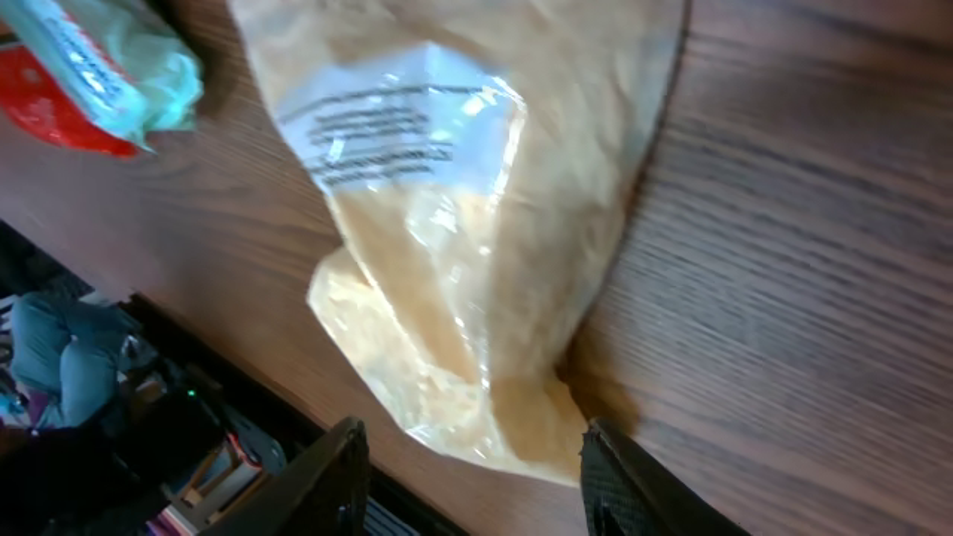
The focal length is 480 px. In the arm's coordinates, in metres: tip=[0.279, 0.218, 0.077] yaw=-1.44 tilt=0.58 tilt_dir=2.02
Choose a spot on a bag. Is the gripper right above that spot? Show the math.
Bag: at (465, 110)
Going straight down, the gripper lands at: (595, 275)
Gap right in the image ~ -0.031 m
Gap up in the image ~ 0.049 m
Image right, in the arm's axes = (cos(yaw), sin(yaw)) = (cos(-1.44), sin(-1.44)) = (0.130, -0.991)
Image up, in the arm's axes = (-sin(yaw), cos(yaw)) = (0.991, 0.130)
Move = gap right * image right + gap up * image up = -0.031 * (0.130, -0.991) + 0.049 * (0.991, 0.130) = (0.045, 0.037) m
Goal = tip + move = (0.279, 0.218) + (0.045, 0.037) = (0.324, 0.255) m
Length of the move = sqrt(0.045**2 + 0.037**2) = 0.058 m
Lined up (within 0.02 m)? 0.058 >= 0.02, so no
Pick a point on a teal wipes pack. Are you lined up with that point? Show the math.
Teal wipes pack: at (110, 51)
Going straight down, the gripper lands at: (595, 275)
Gap right in the image ~ -0.202 m
Gap up in the image ~ 0.045 m
Image right, in the arm's axes = (cos(yaw), sin(yaw)) = (cos(-1.44), sin(-1.44)) = (0.130, -0.991)
Image up, in the arm's axes = (-sin(yaw), cos(yaw)) = (0.991, 0.130)
Move = gap right * image right + gap up * image up = -0.202 * (0.130, -0.991) + 0.045 * (0.991, 0.130) = (0.018, 0.206) m
Goal = tip + move = (0.279, 0.218) + (0.018, 0.206) = (0.297, 0.424) m
Length of the move = sqrt(0.018**2 + 0.206**2) = 0.207 m
Lined up (within 0.02 m)? 0.207 >= 0.02, so no
